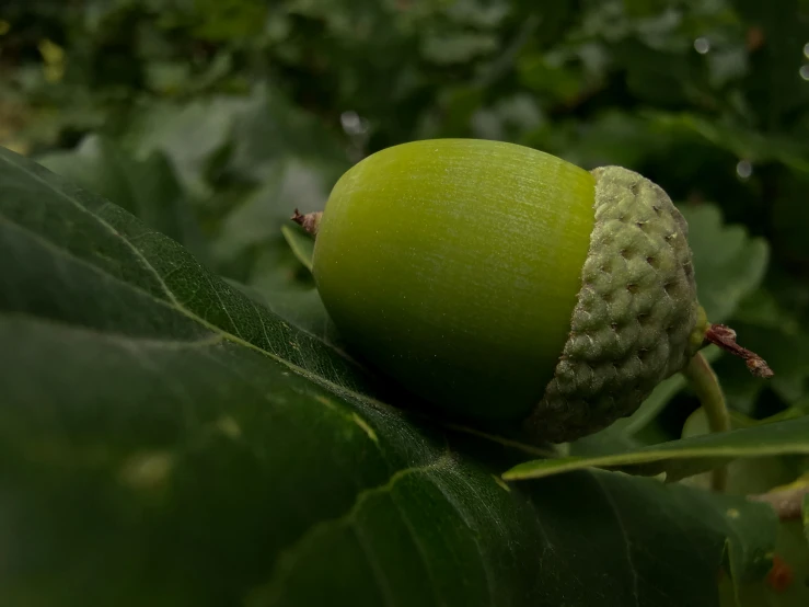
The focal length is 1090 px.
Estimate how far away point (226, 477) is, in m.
0.048
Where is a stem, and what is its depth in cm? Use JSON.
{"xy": [709, 405], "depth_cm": 7.8}
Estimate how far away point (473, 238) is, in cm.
6.6
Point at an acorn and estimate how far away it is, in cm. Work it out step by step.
Location: (510, 284)
Endpoints: (293, 218), (770, 373)
Size in the image = √((770 − 293)² + (373 − 218)²) = 502 px
Actual size ≈ 3.1 cm
Depth = focal length × actual size ÷ size in the image = 1090 × 3.1 ÷ 502 = 6.7 cm
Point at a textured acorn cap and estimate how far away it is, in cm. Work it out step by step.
Location: (624, 311)
Endpoints: (587, 434), (659, 189)
Size in the image = √((659 − 587)² + (434 − 189)²) = 255 px
Actual size ≈ 1.6 cm
Depth = focal length × actual size ÷ size in the image = 1090 × 1.6 ÷ 255 = 6.8 cm
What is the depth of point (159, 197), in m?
0.102
